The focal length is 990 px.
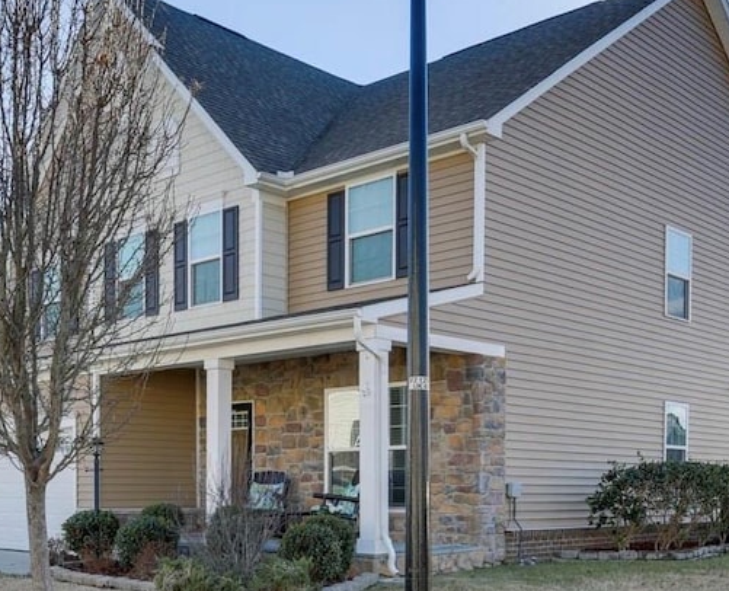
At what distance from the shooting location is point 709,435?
1556cm

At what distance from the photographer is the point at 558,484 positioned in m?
12.6

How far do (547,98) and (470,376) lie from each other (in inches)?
152

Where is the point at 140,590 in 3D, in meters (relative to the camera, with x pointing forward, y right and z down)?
(9.70, -2.17, 2.85)

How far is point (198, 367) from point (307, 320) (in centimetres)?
440

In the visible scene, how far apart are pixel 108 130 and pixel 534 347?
7.13 m

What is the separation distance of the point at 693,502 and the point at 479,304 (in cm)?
386

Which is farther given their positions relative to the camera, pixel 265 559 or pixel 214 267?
pixel 214 267

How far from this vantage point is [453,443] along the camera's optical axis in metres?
11.8

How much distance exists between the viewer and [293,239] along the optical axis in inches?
546

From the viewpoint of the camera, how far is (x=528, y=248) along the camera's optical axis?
12348 millimetres

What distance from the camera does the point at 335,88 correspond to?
17743 mm

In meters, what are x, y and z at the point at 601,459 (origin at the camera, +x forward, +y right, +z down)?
(13.39, 3.21, 2.21)

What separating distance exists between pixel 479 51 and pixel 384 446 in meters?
7.90

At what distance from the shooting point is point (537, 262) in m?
12.5

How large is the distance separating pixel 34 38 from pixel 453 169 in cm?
648

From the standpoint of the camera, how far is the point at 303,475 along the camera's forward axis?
13640 mm

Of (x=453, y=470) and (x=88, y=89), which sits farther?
(x=453, y=470)

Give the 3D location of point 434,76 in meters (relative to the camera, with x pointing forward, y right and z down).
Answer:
(15.38, 1.10, -3.43)

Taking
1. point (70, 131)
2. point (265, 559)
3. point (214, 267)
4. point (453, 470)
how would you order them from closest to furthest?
point (70, 131) < point (265, 559) < point (453, 470) < point (214, 267)

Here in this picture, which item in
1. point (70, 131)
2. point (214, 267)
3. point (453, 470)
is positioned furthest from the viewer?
point (214, 267)

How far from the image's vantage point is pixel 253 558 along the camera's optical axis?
895 centimetres
